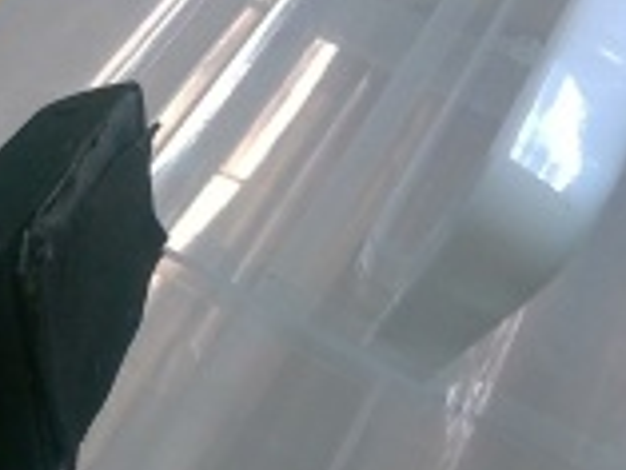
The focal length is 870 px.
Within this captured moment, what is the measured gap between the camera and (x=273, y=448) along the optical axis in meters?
0.29

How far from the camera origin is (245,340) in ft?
1.00

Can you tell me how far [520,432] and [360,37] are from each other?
167 millimetres

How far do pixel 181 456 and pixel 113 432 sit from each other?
0.02 metres

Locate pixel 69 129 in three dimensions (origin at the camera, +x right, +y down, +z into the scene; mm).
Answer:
(-26, -11, 93)

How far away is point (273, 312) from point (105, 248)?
219 mm

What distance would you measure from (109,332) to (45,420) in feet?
0.05

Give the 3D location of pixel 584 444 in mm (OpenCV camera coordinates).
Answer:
(89, 68, 286)

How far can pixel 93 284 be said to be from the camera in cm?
8.7

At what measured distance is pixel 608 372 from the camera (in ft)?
0.97

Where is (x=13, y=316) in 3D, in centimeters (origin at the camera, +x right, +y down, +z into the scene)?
(-2.5, 0.7, 7.5)

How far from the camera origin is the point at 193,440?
0.29 m

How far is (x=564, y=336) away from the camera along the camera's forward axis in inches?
11.85

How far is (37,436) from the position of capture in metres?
0.08

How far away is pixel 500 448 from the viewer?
287 mm

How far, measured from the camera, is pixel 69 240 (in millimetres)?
81
